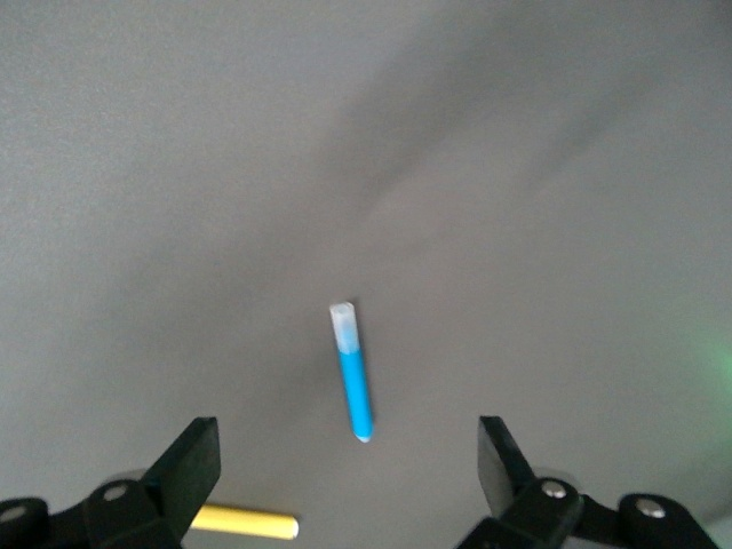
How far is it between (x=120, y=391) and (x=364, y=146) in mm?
227

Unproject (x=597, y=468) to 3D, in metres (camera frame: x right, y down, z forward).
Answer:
(0.249, 0.210, 0.478)

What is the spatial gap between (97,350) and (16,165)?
118mm

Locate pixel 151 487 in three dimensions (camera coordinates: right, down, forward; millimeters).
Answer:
(-56, 55, 113)

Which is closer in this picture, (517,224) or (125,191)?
(125,191)

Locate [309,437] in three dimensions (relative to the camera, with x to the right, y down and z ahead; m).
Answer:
(-0.048, 0.130, 0.355)

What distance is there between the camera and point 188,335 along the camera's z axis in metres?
0.285

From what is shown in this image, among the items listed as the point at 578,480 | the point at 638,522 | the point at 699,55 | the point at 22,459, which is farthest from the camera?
the point at 578,480

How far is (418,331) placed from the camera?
0.324 meters

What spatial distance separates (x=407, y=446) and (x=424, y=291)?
161 mm

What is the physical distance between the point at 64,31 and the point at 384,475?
38.6 cm

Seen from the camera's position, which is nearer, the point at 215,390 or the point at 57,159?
the point at 57,159

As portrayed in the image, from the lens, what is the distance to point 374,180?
0.259 m

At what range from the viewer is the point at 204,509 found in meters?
0.366

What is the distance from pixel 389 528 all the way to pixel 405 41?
1.438ft

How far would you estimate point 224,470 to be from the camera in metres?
0.354

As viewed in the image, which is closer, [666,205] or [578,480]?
[666,205]

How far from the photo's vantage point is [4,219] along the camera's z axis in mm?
226

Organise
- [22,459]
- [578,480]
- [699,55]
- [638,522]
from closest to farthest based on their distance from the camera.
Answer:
[638,522]
[699,55]
[22,459]
[578,480]

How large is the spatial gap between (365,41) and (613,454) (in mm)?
476

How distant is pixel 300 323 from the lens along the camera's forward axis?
29.8cm

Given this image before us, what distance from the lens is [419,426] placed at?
378mm

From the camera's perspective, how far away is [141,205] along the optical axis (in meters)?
0.238
